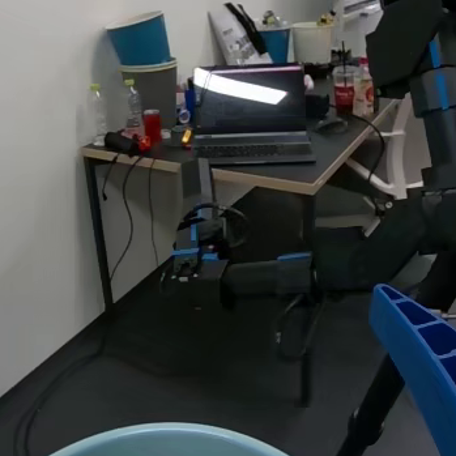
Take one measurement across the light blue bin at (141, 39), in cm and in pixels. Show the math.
Real size ≈ 18.1 cm
Edges: (113, 45), (166, 36)
Size in the image = sqrt((166 - 113)^2 + (45 - 36)^2) = 54 px
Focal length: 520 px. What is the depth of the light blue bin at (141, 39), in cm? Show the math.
Depth = focal length * real size / size in the image = 520 * 18.1 / 54 = 174.3 cm
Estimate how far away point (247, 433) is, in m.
1.435
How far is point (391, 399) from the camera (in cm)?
77.8
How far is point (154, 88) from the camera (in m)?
1.753
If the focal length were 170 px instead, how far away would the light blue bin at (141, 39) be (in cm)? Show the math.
Depth = focal length * real size / size in the image = 170 * 18.1 / 54 = 57.0 cm
